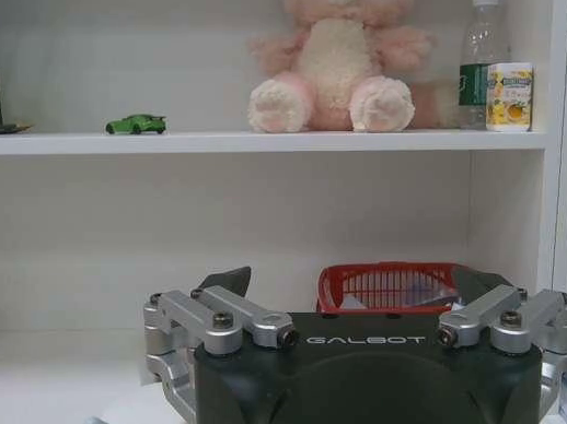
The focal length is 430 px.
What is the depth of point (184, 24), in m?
0.677
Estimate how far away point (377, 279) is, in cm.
73.1
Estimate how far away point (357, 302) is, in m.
0.717
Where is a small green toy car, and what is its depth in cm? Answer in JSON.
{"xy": [137, 124], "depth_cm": 51.9}
